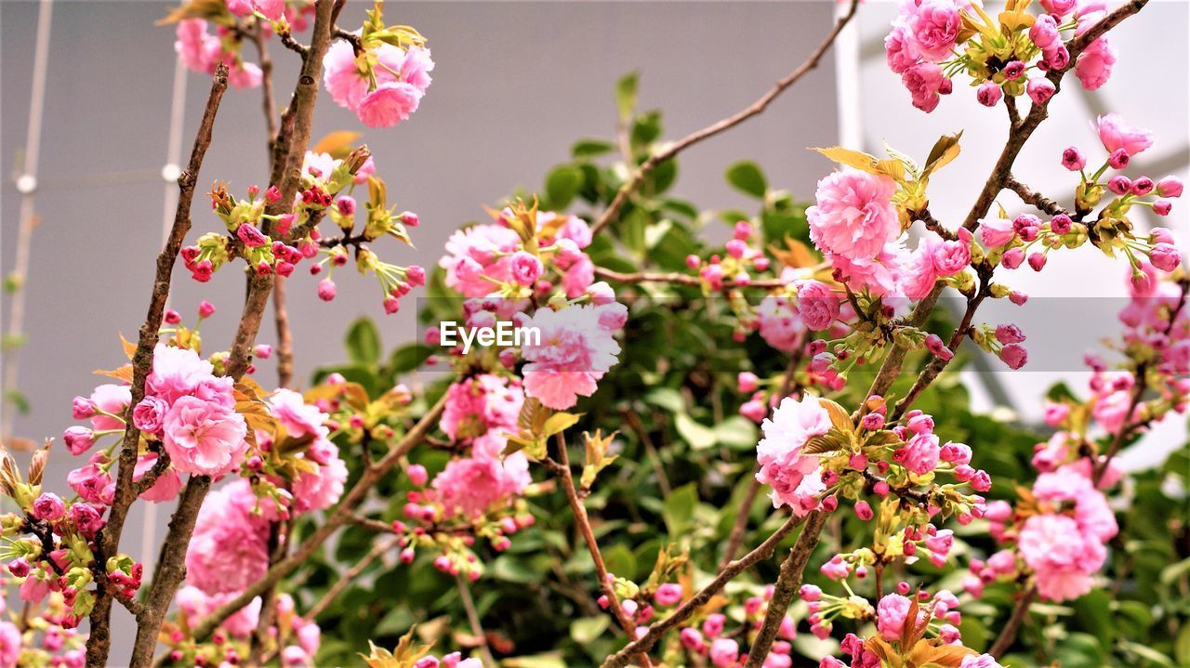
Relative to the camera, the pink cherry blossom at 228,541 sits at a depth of 0.821 m.
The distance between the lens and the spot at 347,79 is 0.741 m.
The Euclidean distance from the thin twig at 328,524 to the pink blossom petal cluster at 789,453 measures 0.313 m.
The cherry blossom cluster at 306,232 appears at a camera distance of 0.692 m.
